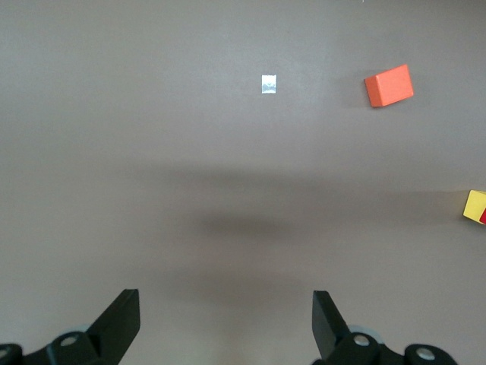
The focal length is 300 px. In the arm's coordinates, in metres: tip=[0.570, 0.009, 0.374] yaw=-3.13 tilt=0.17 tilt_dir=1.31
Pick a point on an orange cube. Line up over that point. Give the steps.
Orange cube: pixel (390, 87)
Spot straight below the gripper: (248, 168)
Error right in the image ≈ 0.221 m
Error up in the image ≈ 0.132 m
Image right, in the arm's axes = (cos(yaw), sin(yaw)) = (cos(-3.13), sin(-3.13)) = (-1.000, -0.012)
Image up, in the arm's axes = (-sin(yaw), cos(yaw)) = (0.012, -1.000)
Move = error right · image right + error up · image up = 0.221 · (-1.000, -0.012) + 0.132 · (0.012, -1.000) = (-0.219, -0.135) m
Target = tip + move = (0.570, 0.009) + (-0.219, -0.135) = (0.351, -0.126) m
Distance to move = √((-0.219)² + (-0.135)²) = 0.257 m
Lined up to begin with (within 0.02 m)? 0.257 ≥ 0.02, so no
